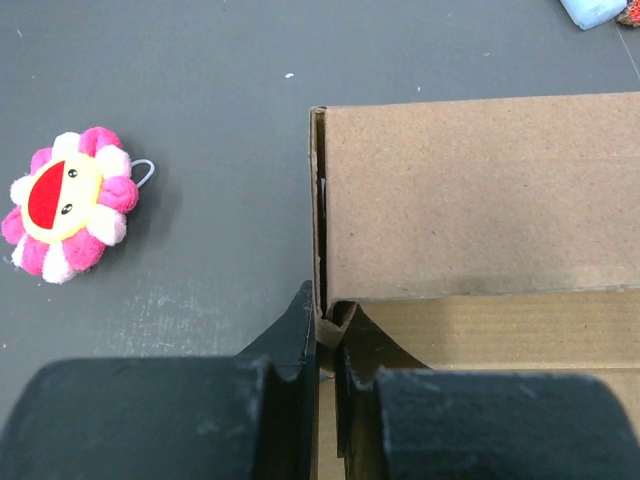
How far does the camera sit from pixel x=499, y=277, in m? 0.071 metres.
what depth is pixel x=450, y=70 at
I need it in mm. 189 millimetres.
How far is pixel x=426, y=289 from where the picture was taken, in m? 0.071 metres.
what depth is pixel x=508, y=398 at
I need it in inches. 1.2 inches.
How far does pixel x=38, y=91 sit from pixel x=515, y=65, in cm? 23.7 centimetres.
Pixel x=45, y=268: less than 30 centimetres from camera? Yes.
